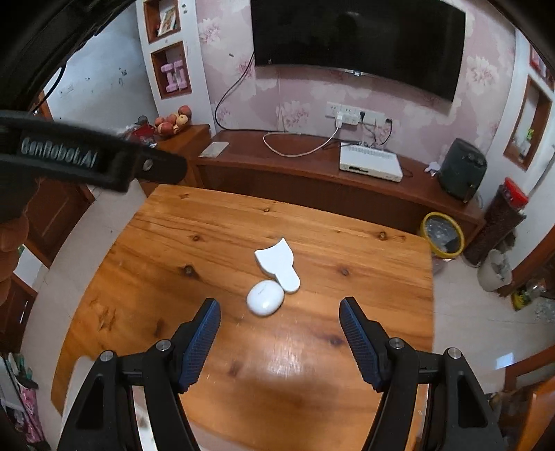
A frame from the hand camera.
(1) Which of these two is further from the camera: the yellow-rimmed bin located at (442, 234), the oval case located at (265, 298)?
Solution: I think the yellow-rimmed bin.
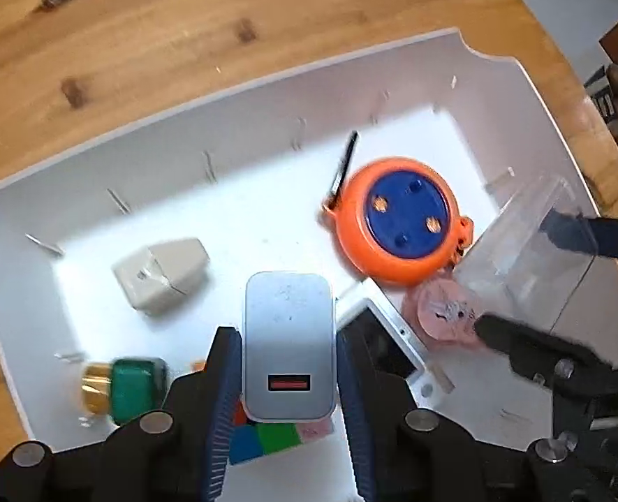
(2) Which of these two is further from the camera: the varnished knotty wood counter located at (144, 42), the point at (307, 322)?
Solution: I think the varnished knotty wood counter located at (144, 42).
